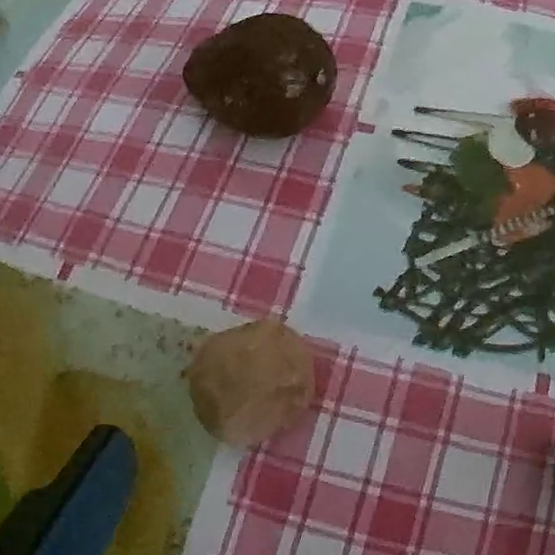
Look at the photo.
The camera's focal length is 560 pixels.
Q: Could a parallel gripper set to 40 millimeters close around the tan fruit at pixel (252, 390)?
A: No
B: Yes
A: B
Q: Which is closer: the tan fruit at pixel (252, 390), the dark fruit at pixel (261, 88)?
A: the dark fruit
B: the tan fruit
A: B
